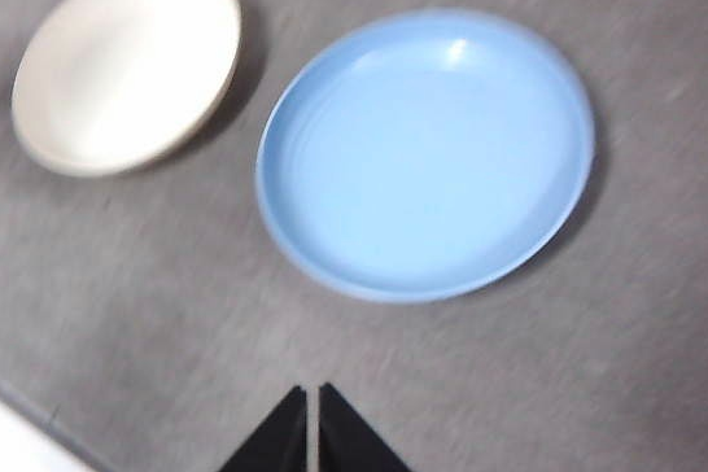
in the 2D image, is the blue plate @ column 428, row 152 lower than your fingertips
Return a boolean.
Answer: False
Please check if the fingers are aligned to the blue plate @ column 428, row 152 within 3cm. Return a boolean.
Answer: False
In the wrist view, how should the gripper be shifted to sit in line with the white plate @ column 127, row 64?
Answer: 14.9cm left; 5.1cm up
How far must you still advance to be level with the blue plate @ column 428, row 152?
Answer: Approximately 27.0cm
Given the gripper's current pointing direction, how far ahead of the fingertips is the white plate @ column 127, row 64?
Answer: Approximately 40.3cm
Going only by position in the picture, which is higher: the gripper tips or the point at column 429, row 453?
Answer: The gripper tips
